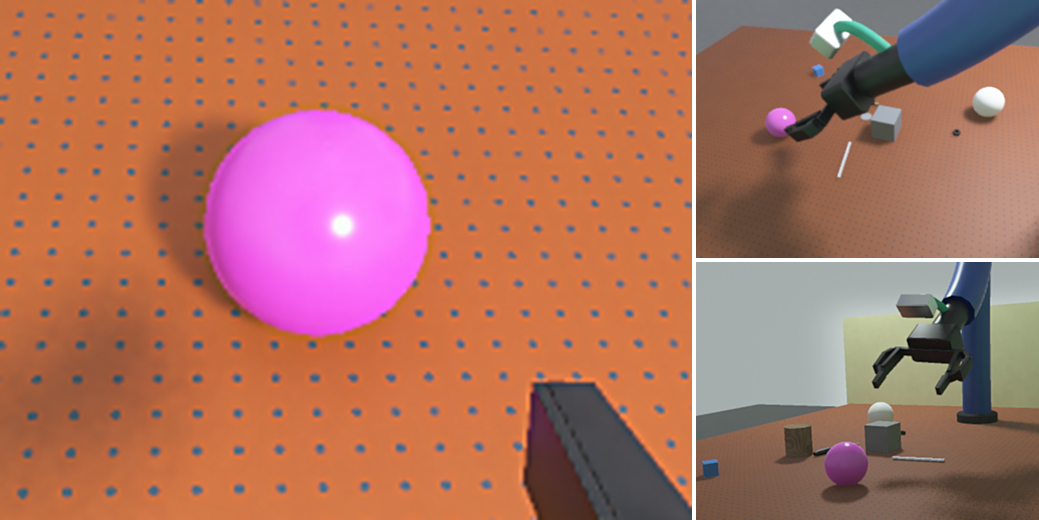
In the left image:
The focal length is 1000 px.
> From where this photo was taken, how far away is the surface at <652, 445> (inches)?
10.3
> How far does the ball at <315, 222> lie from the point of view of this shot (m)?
0.226
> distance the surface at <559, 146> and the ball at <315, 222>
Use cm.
12.6
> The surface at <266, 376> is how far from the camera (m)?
0.258
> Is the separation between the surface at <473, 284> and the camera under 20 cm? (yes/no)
no
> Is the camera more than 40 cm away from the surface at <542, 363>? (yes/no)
no
